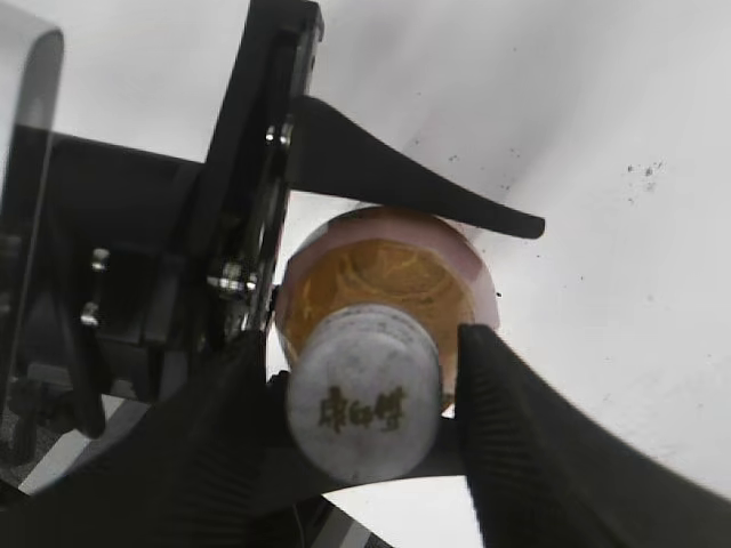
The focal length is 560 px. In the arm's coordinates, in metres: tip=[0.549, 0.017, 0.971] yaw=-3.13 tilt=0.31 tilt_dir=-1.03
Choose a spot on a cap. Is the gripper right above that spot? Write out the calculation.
Cap: at (363, 407)
Spot straight below the gripper: (362, 370)
Error right in the picture ~ 0.004 m
Error up in the picture ~ 0.003 m
Picture right, in the arm's axes = (cos(yaw), sin(yaw)) = (cos(-3.13), sin(-3.13)) = (-1.000, -0.012)
Picture up, in the arm's axes = (-sin(yaw), cos(yaw)) = (0.012, -1.000)
Move = error right * picture right + error up * picture up = 0.004 * (-1.000, -0.012) + 0.003 * (0.012, -1.000) = (-0.004, -0.003) m
New position = tip + move = (0.549, 0.017) + (-0.004, -0.003) = (0.545, 0.014) m
Distance to move = sqrt((-0.004)**2 + (-0.003)**2) = 0.005 m
Lined up (within 0.02 m)? 0.005 < 0.02, so yes
